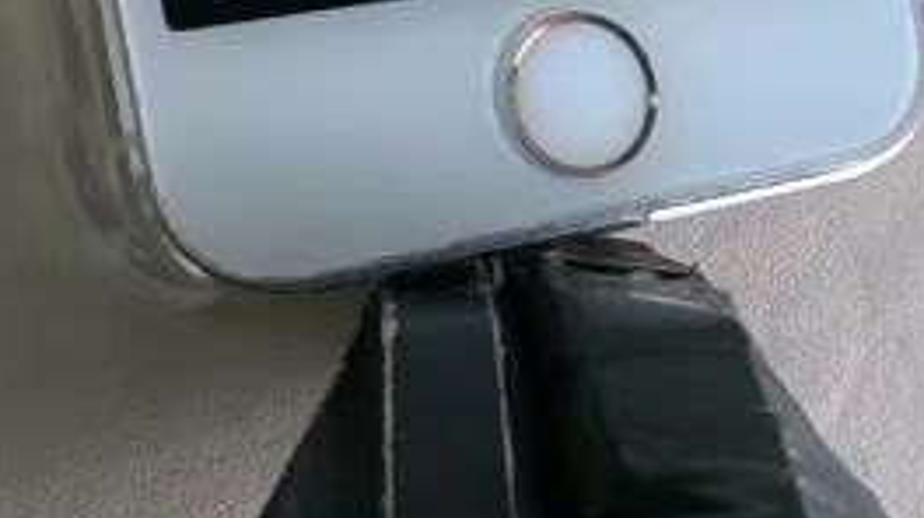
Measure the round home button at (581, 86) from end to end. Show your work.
Real span ≈ 1.1 cm
Edges: (581, 15), (581, 176)
Span in pixels = 176 - 15 = 161 px
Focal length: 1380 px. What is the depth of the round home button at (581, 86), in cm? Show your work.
Distance from the camera = focal length * real span / span in pixels = 1380 * 1.1 / 161 = 9.4 cm
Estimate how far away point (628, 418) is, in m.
0.07
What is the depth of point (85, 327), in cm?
9.1
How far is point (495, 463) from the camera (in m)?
0.07
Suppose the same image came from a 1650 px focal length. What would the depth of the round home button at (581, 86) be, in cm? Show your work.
Distance from the camera = focal length * real span / span in pixels = 1650 * 1.1 / 161 = 11.3 cm
